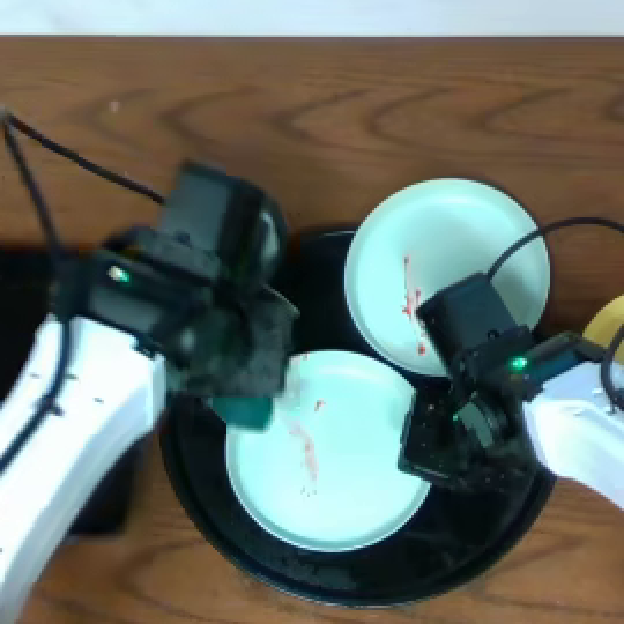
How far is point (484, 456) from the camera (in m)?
0.783
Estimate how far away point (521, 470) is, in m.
0.836
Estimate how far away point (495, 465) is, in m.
0.791
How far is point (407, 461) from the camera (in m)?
0.821
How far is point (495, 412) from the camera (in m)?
0.664
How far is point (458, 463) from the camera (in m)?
0.811
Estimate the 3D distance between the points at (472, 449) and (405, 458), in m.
0.062
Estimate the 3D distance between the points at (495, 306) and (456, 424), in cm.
10.7
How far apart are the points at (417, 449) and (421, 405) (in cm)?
3.6
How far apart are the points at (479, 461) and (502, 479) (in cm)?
5.3
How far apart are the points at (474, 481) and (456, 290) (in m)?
0.171
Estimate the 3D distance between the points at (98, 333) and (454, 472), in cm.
37.7
